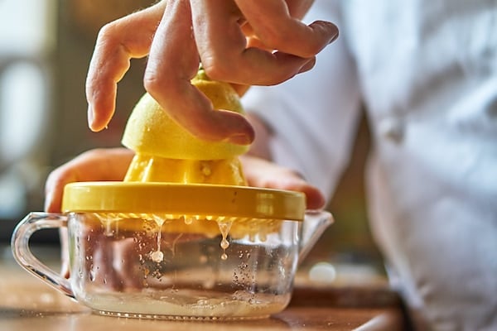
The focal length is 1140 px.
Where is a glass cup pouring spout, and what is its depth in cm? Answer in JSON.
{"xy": [312, 230], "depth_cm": 65.0}
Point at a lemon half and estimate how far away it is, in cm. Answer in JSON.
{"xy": [175, 136], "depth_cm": 54.1}
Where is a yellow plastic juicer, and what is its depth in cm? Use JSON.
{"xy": [185, 179], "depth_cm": 55.4}
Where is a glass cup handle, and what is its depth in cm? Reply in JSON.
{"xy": [29, 256], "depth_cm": 58.4}
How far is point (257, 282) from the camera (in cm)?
56.2
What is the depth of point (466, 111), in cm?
85.1
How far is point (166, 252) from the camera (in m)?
0.550
